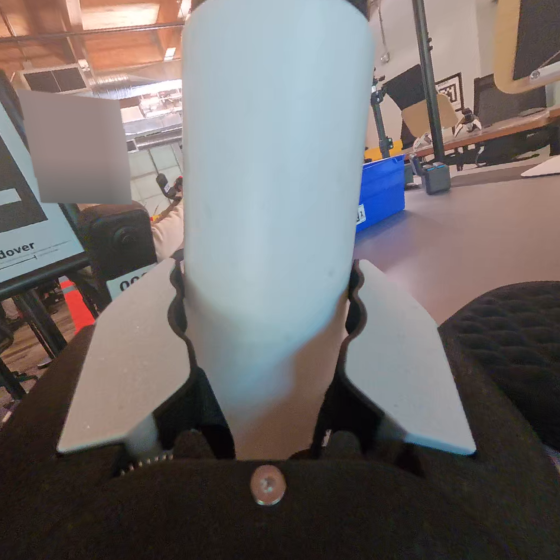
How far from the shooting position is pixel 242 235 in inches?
3.77

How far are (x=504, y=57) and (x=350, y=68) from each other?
0.706m

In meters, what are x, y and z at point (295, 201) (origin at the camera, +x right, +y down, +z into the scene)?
(0.004, -0.025, 0.093)

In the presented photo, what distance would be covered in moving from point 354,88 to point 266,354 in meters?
0.091

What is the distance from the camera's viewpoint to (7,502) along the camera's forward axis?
0.160 ft

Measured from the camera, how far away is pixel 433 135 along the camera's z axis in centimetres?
164.1

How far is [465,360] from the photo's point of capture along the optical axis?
3.16 inches

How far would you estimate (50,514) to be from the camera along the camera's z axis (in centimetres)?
4.8

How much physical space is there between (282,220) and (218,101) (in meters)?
0.040

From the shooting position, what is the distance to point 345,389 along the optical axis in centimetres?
7.2

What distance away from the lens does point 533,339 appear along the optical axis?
168 millimetres

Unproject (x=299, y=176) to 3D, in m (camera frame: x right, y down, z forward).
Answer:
(0.006, -0.032, 0.091)

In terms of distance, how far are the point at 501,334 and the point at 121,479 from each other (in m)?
0.199

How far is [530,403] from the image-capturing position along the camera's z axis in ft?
0.450

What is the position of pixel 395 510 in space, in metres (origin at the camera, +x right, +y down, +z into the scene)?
(0.018, 0.036, 0.048)

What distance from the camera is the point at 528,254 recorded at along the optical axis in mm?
297

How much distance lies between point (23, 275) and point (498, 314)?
586mm
